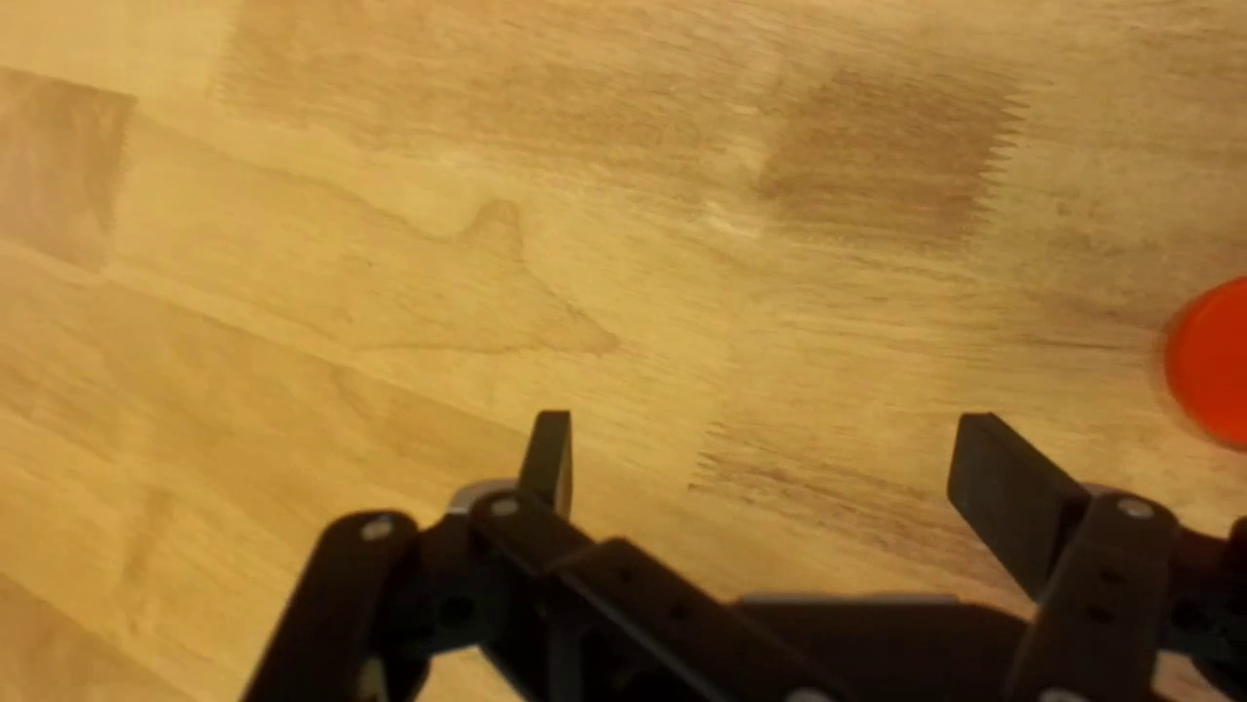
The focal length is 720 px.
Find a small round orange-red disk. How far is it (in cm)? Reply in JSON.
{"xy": [1205, 352], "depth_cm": 15.3}
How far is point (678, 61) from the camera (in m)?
0.206
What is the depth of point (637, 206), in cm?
21.1
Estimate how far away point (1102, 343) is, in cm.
16.8
